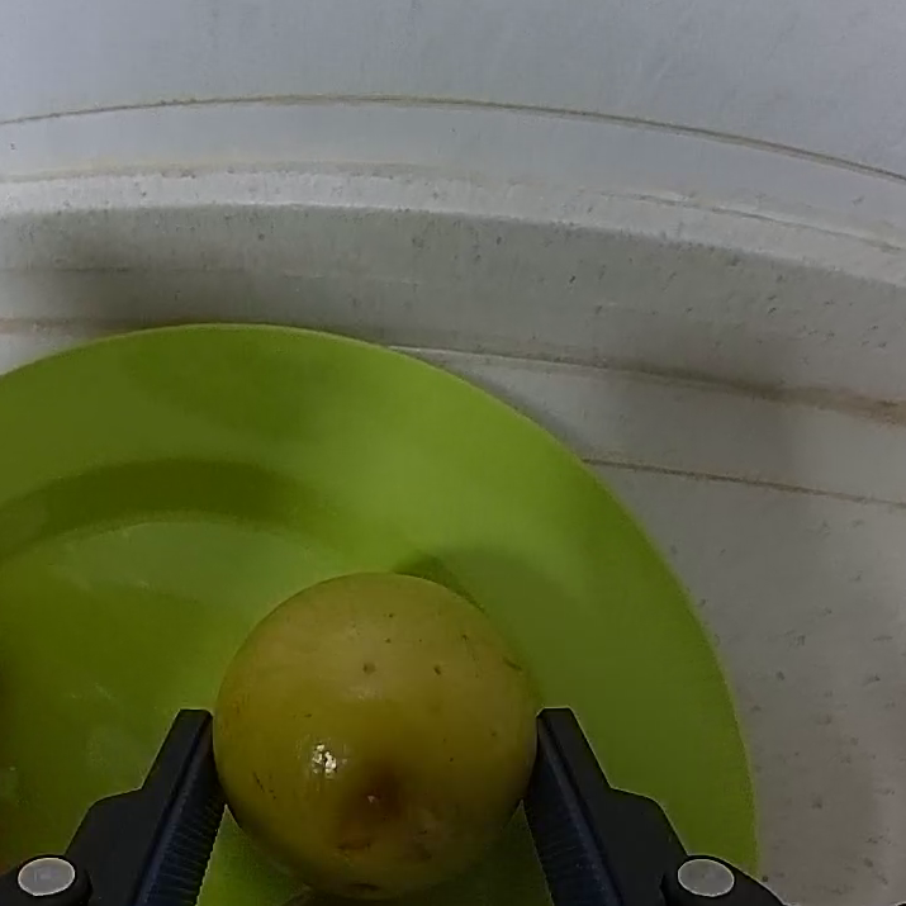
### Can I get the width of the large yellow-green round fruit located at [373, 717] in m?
roughly 0.044 m

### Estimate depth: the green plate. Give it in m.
roughly 0.168 m

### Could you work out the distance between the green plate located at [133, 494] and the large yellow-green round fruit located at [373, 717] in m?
roughly 0.096 m

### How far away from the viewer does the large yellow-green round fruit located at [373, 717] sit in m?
roughly 0.094 m

